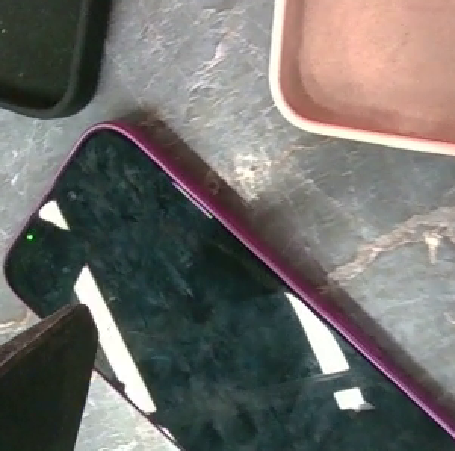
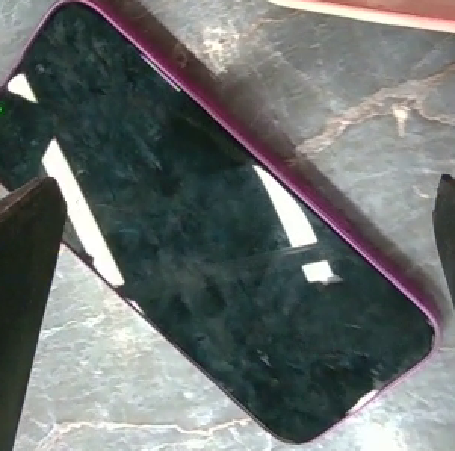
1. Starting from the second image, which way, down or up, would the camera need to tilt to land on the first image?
up
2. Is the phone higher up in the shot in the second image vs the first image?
yes
